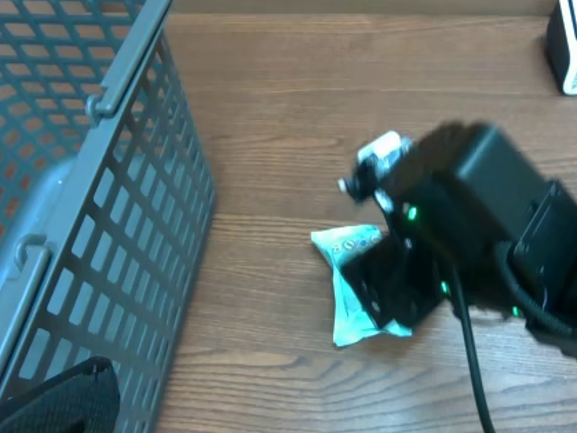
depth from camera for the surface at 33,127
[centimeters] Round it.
56 centimeters from the camera.

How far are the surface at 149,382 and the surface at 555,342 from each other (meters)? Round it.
Roughly 0.33 meters.

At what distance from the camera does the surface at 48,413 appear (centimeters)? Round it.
Around 8 centimeters.

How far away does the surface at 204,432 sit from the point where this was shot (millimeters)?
Around 446 millimeters.

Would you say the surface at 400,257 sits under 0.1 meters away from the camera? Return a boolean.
false

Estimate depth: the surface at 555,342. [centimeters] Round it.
20 centimeters from the camera.

